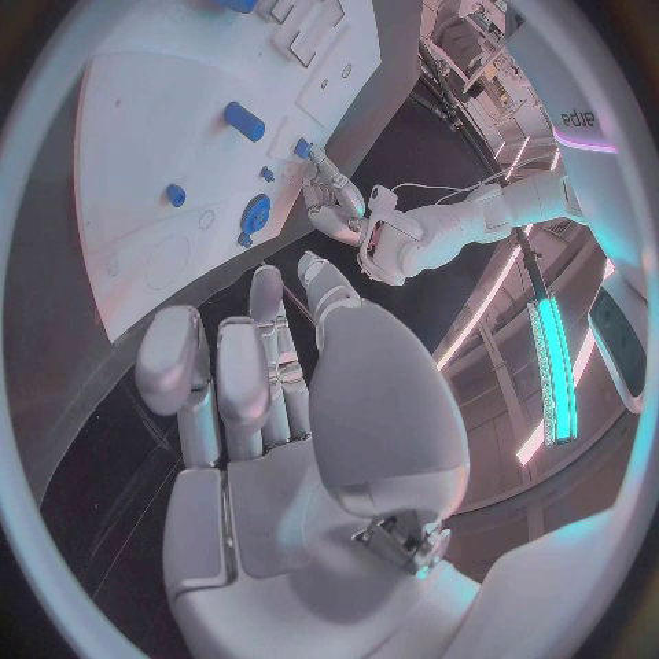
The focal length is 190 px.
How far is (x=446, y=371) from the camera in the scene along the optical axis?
255.3 centimetres

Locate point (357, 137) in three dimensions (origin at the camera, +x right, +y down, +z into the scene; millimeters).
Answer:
(103, -446, 427)

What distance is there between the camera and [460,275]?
0.887m

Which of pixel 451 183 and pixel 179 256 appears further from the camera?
pixel 451 183

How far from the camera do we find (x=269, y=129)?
0.172m

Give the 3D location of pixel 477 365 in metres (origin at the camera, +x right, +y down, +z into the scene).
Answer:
(2.310, 0.445, 2.183)

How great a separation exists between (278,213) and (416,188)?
0.615 metres

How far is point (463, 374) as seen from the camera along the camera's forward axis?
238.9 centimetres

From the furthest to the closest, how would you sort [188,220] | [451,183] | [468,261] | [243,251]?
1. [468,261]
2. [451,183]
3. [243,251]
4. [188,220]

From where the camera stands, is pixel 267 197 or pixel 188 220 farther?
pixel 267 197

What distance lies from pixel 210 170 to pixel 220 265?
0.177 m

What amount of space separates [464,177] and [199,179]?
871 millimetres

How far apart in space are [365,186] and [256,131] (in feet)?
2.333

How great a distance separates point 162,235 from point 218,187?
0.256 ft

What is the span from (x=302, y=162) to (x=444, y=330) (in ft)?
3.604

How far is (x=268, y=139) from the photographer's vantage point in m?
0.184

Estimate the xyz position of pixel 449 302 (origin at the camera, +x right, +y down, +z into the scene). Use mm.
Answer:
(758, -124, 951)

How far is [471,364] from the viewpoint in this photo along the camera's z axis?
2290 mm

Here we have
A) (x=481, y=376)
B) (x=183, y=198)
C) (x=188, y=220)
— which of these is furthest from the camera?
(x=481, y=376)

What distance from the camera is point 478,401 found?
199.3 cm

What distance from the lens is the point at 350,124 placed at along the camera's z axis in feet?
1.092

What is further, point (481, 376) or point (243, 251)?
point (481, 376)

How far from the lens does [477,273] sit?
878mm
